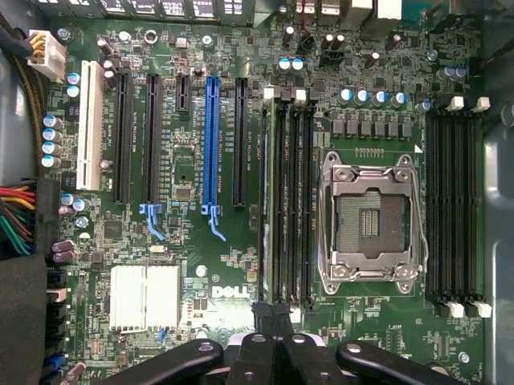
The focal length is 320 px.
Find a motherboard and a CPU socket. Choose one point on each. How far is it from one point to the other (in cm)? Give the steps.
Motherboard: pixel (239, 166), depth ~ 22.7 cm
CPU socket: pixel (372, 238), depth ~ 23.1 cm
Difference across the image ~ 11.0 cm
Depth difference = 23.1 - 22.7 = 0.4 cm
Total distance = sqrt(difference across the image**2 + depth difference**2) = sqrt(11.0**2 + 0.4**2) = 11.0 cm
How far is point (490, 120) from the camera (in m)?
0.239
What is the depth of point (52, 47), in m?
0.203
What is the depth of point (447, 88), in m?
0.243
